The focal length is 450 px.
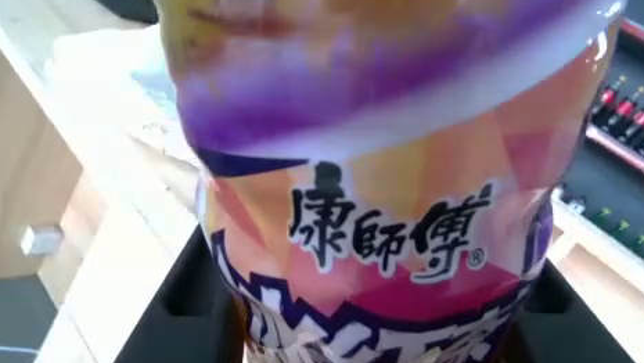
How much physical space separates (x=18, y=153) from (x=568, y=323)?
136.8cm

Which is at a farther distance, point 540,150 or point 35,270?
point 35,270

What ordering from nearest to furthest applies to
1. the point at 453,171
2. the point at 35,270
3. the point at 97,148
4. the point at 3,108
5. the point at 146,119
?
the point at 453,171
the point at 97,148
the point at 146,119
the point at 3,108
the point at 35,270

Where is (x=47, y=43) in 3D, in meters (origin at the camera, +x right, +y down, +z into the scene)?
(-0.343, -0.173, 0.569)

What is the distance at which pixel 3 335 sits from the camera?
49.00 inches

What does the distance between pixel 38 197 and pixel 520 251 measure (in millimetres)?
1463

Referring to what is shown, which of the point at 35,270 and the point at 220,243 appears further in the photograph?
the point at 35,270

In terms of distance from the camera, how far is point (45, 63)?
0.510 m

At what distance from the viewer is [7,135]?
3.673 ft

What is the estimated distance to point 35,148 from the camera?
1183 millimetres

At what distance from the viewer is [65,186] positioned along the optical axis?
4.292ft

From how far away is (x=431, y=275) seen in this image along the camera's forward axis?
6.5cm

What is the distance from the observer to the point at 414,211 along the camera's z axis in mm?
60

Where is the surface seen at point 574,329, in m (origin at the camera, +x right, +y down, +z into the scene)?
(0.043, 0.025, 0.077)

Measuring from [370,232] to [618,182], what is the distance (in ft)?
7.157

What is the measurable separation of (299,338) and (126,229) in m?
0.334

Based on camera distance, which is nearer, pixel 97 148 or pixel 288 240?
pixel 288 240

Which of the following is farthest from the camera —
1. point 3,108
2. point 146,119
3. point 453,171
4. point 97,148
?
point 3,108

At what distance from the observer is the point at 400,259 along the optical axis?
0.063m

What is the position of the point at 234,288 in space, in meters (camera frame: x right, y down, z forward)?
(-0.015, 0.019, 0.078)

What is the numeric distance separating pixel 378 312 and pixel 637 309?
2.194 ft

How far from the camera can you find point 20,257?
1.349 meters
